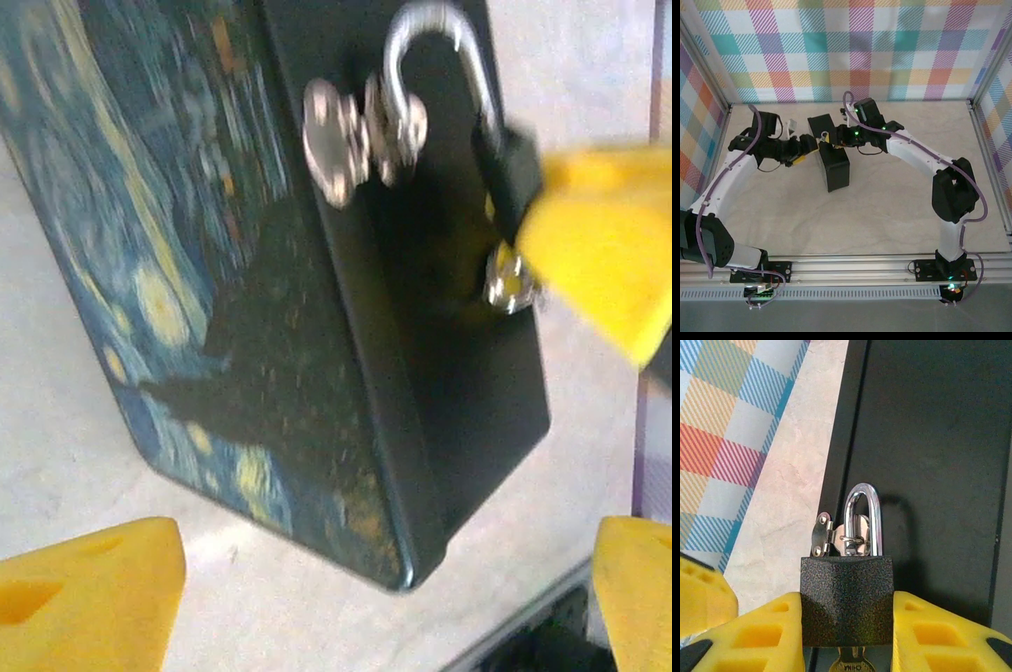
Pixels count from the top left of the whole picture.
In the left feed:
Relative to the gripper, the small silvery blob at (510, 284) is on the right.
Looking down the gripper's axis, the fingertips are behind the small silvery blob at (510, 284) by 0.077m.
